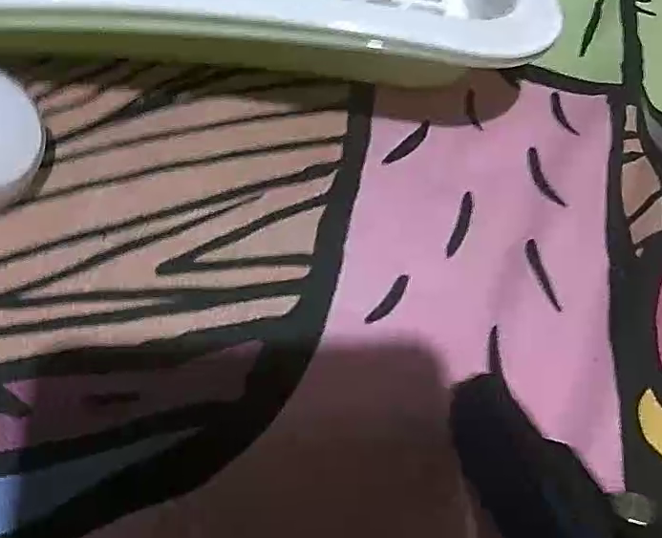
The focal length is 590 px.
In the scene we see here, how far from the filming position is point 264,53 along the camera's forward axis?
15.6cm

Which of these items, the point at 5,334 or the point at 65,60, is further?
the point at 65,60

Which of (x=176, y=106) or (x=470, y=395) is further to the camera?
(x=176, y=106)

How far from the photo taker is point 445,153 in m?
0.163

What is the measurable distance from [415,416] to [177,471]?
50mm

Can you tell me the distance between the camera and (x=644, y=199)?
0.526 ft

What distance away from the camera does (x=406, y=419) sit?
12.0cm

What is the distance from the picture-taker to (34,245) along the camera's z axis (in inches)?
5.20

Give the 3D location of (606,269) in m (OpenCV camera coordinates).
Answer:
(0.074, 0.002, 0.145)

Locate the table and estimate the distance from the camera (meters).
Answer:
[474,226], 0.149 meters

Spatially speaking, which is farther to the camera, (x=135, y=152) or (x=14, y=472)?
(x=135, y=152)

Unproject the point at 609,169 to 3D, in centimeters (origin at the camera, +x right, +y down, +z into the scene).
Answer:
(8.7, -2.8, 16.5)

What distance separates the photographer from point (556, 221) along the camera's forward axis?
153 mm

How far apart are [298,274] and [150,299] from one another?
0.035 metres

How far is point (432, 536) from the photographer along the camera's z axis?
107 mm

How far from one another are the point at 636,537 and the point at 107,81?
177 millimetres

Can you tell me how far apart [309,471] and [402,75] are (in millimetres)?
113

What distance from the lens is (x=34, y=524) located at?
0.321ft
